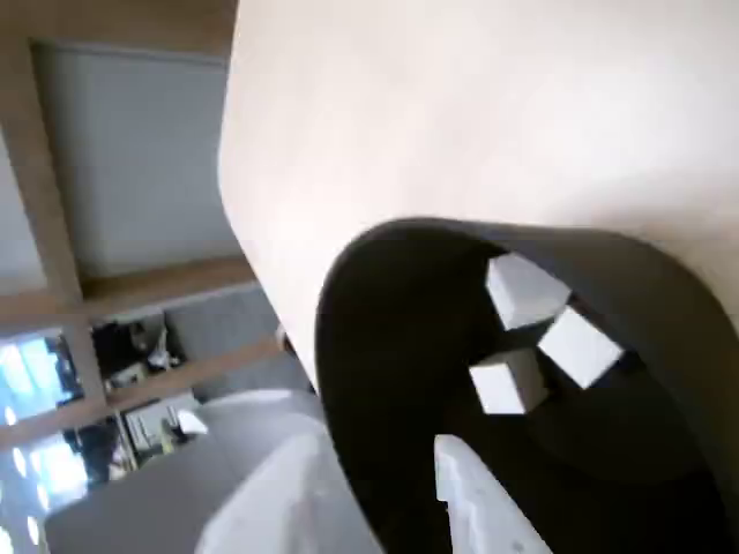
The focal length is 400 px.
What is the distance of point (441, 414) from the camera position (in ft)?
0.83

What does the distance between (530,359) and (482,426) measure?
54 mm

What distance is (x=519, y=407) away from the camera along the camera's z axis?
21.3 centimetres

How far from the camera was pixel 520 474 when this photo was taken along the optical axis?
226mm

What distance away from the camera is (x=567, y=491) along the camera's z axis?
0.21m

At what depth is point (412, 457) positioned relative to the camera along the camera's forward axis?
9.41 inches

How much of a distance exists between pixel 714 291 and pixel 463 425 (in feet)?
0.47

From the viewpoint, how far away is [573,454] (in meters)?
0.22

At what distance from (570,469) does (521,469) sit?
25mm

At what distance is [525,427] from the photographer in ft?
0.78

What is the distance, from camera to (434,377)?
0.25 meters

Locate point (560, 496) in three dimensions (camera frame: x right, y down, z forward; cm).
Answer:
(11.7, 10.2, 21.1)

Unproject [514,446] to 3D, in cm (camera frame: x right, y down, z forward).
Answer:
(10.4, 8.4, 23.6)

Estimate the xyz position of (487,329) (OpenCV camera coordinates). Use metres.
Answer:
(0.093, 0.016, 0.247)

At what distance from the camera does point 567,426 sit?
217 mm
